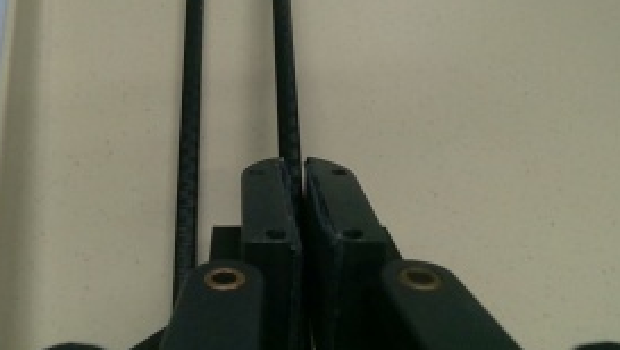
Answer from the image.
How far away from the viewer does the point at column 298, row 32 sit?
It's 163mm away.
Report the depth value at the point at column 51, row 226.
Roughly 113mm.
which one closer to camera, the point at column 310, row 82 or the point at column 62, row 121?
The point at column 62, row 121, I think.
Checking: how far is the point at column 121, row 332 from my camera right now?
That's 103mm.
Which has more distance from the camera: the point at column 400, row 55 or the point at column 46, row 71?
The farther one is the point at column 400, row 55.
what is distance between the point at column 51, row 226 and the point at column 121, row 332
approx 33mm
